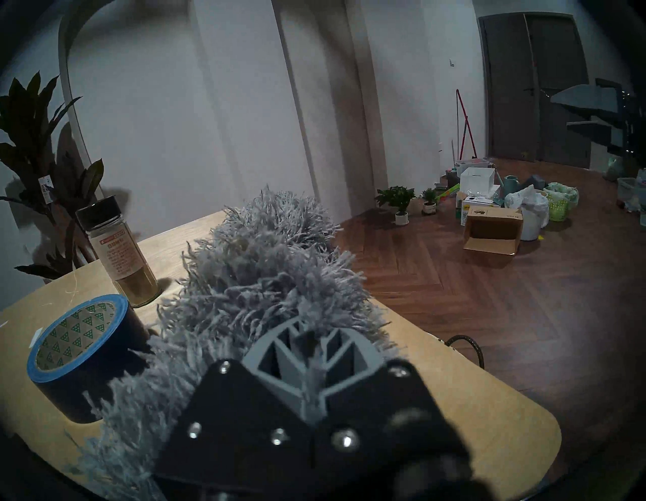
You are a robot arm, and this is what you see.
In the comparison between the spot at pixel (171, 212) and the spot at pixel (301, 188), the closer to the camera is the spot at pixel (171, 212).
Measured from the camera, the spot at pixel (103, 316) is 0.19 m away.
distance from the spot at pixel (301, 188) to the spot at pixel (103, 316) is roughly 1.66 m
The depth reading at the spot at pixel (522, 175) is 2.56 m.
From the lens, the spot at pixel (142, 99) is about 1.23 m away.
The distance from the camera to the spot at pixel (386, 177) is 2.23 m.
